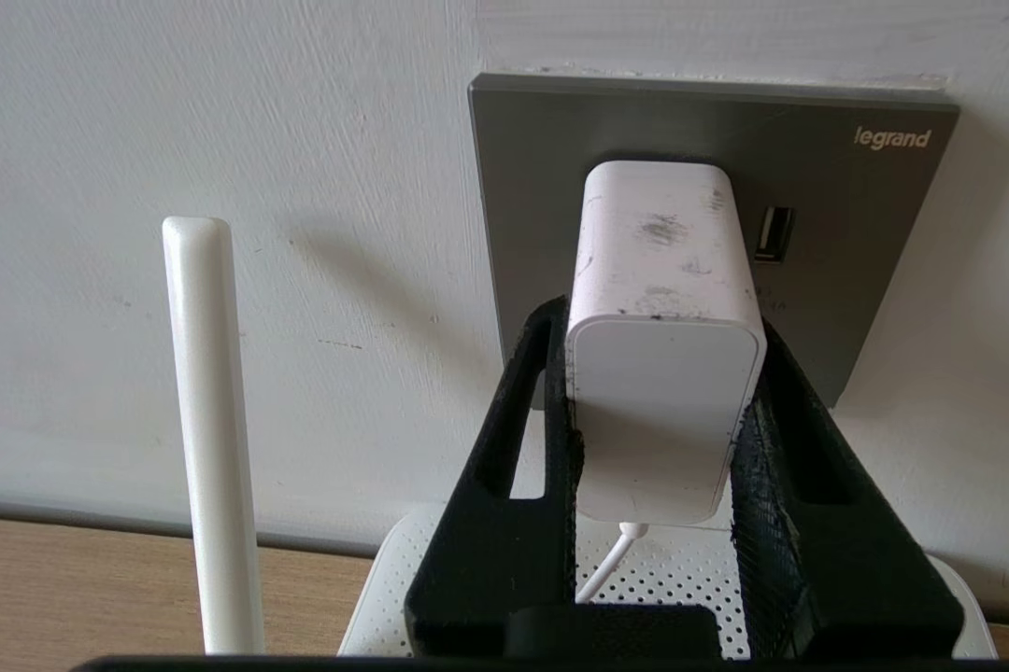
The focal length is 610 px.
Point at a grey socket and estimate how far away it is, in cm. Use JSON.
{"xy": [836, 234], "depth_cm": 13.5}
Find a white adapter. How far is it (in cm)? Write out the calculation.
Location: (660, 372)
Edges: (565, 358), (763, 358)
Apparent size = 763 - 565 = 198 px
True size ≈ 3.1 cm
Distance = focal length · true size / apparent size = 610 · 3.1 / 198 = 9.6 cm
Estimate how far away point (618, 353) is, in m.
0.095
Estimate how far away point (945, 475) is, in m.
0.214
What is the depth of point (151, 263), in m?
0.175
